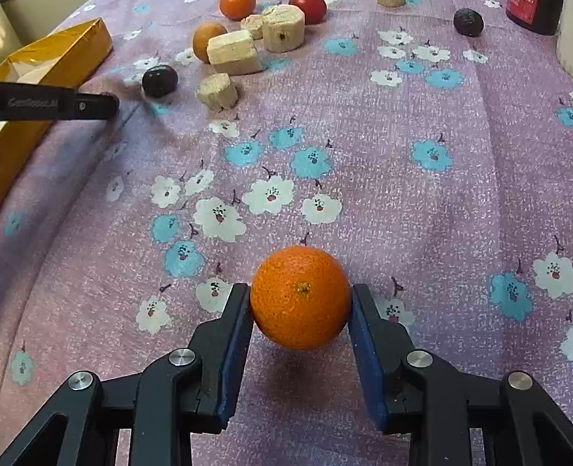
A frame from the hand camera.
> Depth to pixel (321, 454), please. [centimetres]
It's about 10.6 cm away.
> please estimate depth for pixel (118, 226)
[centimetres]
Looks like 17.8 cm.
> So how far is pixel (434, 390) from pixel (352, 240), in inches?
About 3.6 in, straight-line.
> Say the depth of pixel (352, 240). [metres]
Maybe 0.152 m.
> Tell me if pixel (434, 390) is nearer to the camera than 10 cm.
Yes.
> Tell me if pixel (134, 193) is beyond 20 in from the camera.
No.
